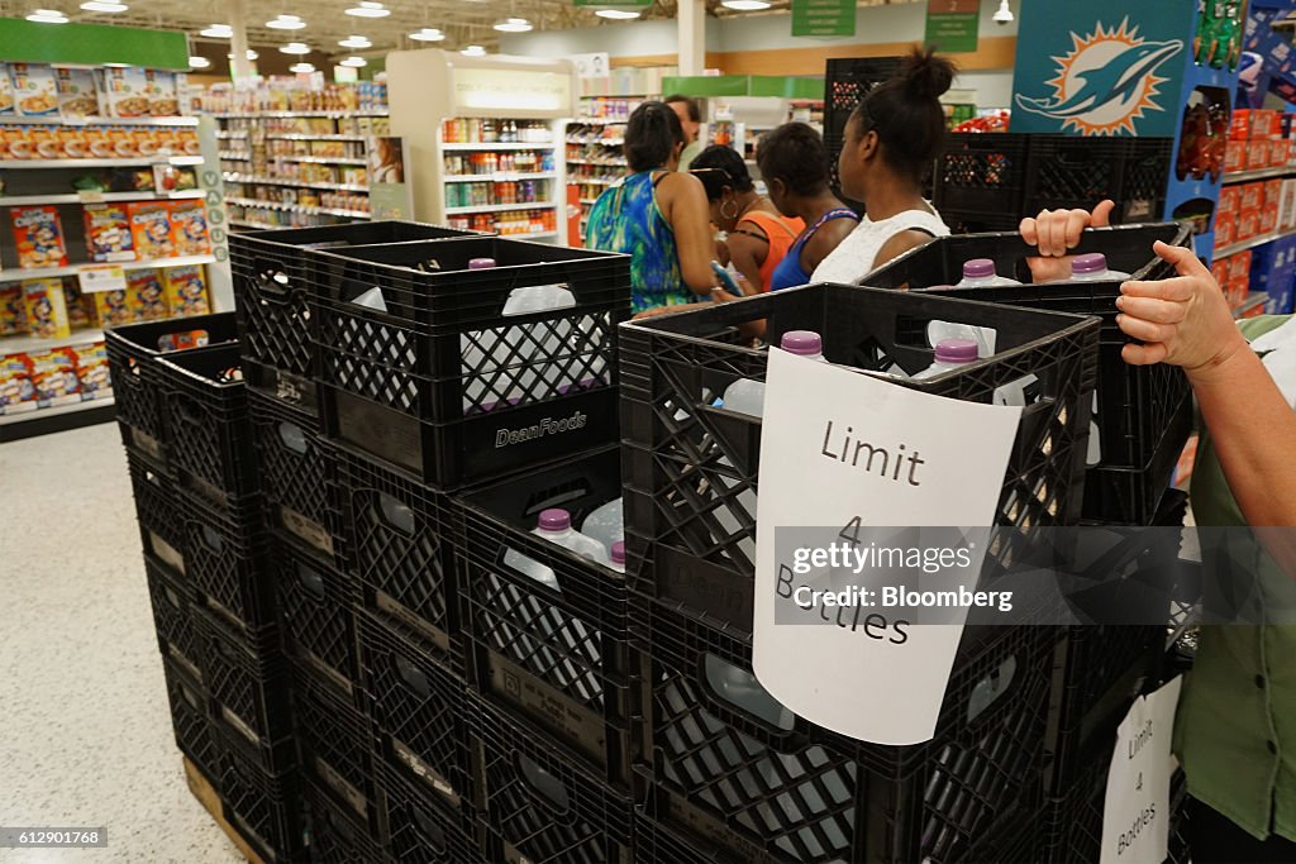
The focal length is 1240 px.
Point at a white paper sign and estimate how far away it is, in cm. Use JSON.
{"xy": [873, 497], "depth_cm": 85.3}
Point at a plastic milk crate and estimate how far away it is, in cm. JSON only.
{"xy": [725, 444], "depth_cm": 92.5}
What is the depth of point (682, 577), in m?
0.975
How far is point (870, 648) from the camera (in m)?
0.869
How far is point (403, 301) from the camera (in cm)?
116.9
